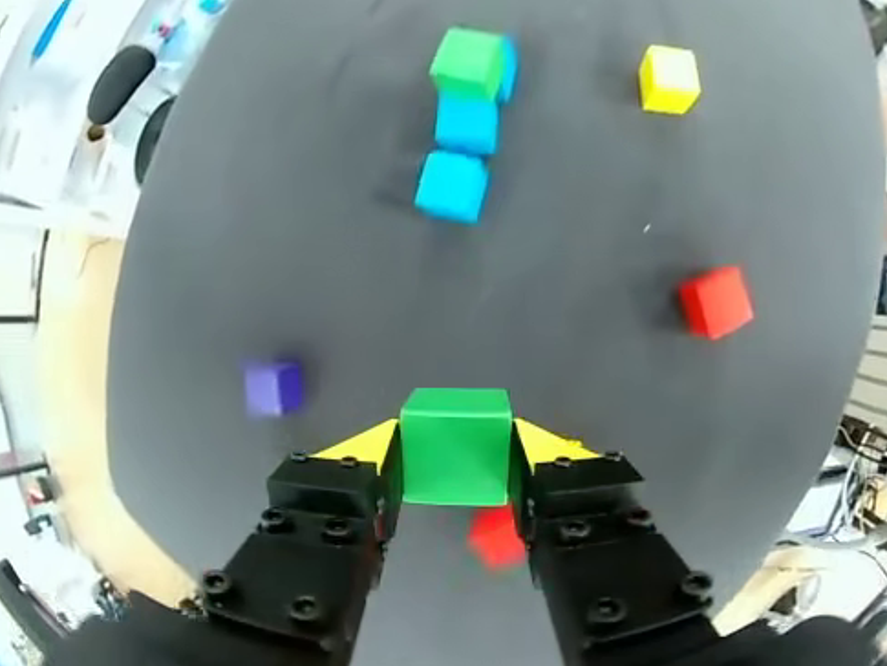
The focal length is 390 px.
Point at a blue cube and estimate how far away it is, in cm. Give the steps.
Location: (467, 119)
Opposite edges: (437, 119), (499, 130)
Apparent size = sqrt((499 - 437)**2 + (130 - 119)**2) = 63 px
Physical size ~ 3.6 cm
Depth = focal length * physical size / apparent size = 390 * 3.6 / 63 = 22.3 cm
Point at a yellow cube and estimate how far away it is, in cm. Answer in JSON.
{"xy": [670, 86], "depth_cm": 17.9}
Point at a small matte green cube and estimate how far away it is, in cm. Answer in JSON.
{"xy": [456, 430], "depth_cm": 10.0}
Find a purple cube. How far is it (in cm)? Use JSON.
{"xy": [273, 381], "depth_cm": 22.4}
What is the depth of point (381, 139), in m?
0.25
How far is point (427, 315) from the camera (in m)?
0.23
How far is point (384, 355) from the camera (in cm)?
23.9
